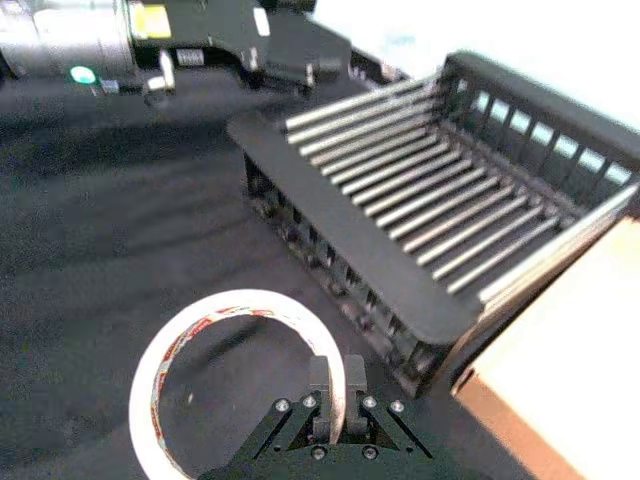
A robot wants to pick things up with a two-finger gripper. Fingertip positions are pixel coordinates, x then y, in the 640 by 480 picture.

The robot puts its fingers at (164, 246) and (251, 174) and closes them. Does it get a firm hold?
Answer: No

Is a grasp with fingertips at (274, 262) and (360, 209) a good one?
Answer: Yes

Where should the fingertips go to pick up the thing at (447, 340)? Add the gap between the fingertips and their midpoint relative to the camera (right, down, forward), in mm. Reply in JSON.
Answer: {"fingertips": [[317, 326], [383, 226]], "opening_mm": 88, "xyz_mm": [19, 15, 237]}

